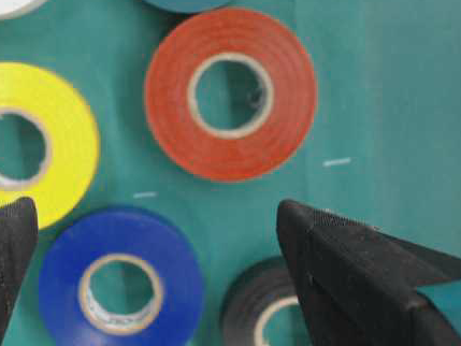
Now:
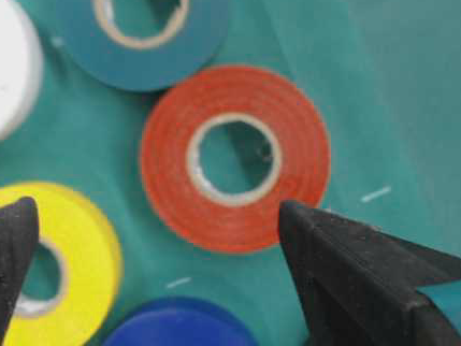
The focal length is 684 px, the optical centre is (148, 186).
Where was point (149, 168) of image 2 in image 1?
[153, 82]
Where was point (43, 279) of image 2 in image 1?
[19, 161]
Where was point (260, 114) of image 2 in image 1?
[264, 62]
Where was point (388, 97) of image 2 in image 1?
[371, 80]
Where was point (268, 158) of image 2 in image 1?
[255, 104]
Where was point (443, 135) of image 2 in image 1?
[406, 126]
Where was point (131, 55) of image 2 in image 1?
out of view
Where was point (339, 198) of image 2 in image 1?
[305, 155]
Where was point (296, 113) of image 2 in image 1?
[295, 70]
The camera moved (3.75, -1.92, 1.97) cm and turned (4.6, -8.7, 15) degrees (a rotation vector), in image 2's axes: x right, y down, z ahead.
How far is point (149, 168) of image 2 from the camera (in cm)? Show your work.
In image 1: (153, 82)
Lens distortion: small
Without the rotation = (153, 82) rotated by (-4.6, 8.7, -15) degrees = (236, 125)
Shift in x = 236 − 149 = 87 px
Pixels from centre = 236 − 148 = 88 px
Depth = (focal length × move right − pixels from centre × move ahead) ÷ shift = (684 × 3.75 − 88 × 1.97) ÷ 87 = (2565 − 173.36) ÷ 87 = 2391.64 ÷ 87 = 27.5 cm
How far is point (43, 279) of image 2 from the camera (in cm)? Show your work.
In image 1: (19, 161)
Lens distortion: small
Without the rotation = (19, 161) rotated by (-4.6, 8.7, -15) degrees = (128, 236)
Shift in x = 128 − 43 = 85 px
Pixels from centre = 128 − 148 = -20 px
Depth = (focal length × move right − pixels from centre × move ahead) ÷ shift = (684 × 3.75 − (-20) × 1.97) ÷ 85 = (2565 − (-39.4)) ÷ 85 = 2604.4 ÷ 85 = 30.6 cm
